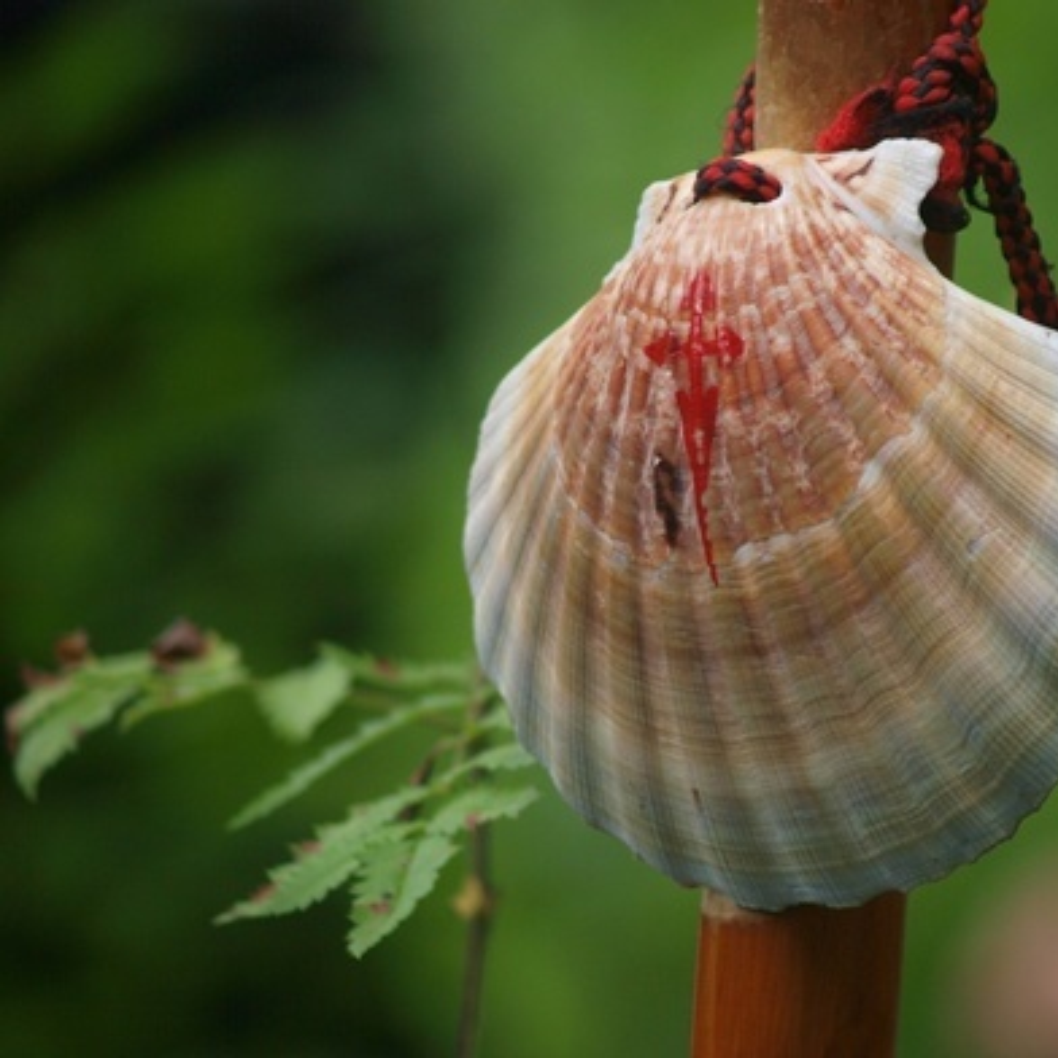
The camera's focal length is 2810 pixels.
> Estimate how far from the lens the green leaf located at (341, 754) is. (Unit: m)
~0.511 meters
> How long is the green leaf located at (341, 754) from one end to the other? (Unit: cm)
~4.6 centimeters
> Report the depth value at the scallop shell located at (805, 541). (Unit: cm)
~37.9 centimeters
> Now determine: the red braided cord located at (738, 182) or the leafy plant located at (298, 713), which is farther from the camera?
The leafy plant
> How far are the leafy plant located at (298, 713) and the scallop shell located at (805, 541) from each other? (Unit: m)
~0.193 meters
